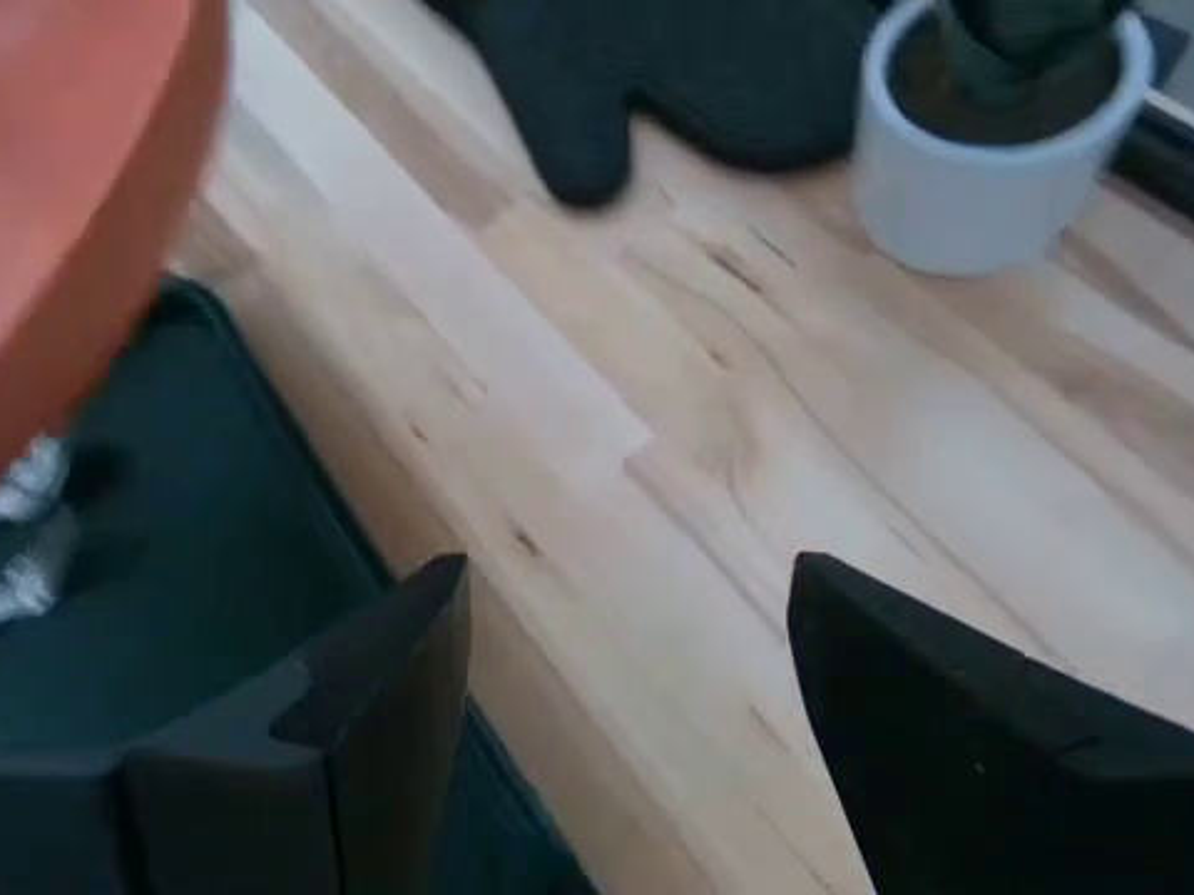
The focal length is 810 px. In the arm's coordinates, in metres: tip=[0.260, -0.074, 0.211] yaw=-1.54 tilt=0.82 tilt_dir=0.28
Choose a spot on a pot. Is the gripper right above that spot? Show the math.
Pot: pixel (971, 207)
Spot straight below the gripper: (725, 737)
Offset right in the picture ≈ 0.112 m
Offset up in the picture ≈ 0.187 m
Picture right, in the arm's axes = (cos(yaw), sin(yaw)) = (cos(-1.54), sin(-1.54)) = (0.031, -1.000)
Picture up, in the arm's axes = (-sin(yaw), cos(yaw)) = (1.000, 0.031)
Move = offset right × picture right + offset up × picture up = 0.112 × (0.031, -1.000) + 0.187 × (1.000, 0.031) = (0.190, -0.106) m
Goal = tip + move = (0.260, -0.074) + (0.190, -0.106) = (0.450, -0.180) m
Distance to move = √(0.190² + (-0.106)²) = 0.218 m
Lined up (within 0.02 m)? 0.218 ≥ 0.02, so no
